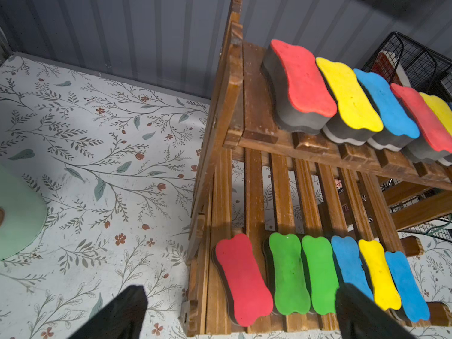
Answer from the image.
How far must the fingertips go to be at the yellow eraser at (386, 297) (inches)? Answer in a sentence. Measured at the fingertips, my distance to the yellow eraser at (386, 297) is 8.3 in.
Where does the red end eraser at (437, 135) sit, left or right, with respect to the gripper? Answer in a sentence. The lateral correction needed for the red end eraser at (437, 135) is to the right.
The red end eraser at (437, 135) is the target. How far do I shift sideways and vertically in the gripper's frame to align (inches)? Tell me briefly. Move 6.2 in to the right and 1.8 in up.
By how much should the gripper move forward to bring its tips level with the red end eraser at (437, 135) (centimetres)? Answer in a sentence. Along the gripper's pointing direction, the red end eraser at (437, 135) lies ahead of the fingertips by 9.4 cm.
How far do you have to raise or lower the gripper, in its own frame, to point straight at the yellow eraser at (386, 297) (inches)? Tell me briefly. It's 4.5 in down.
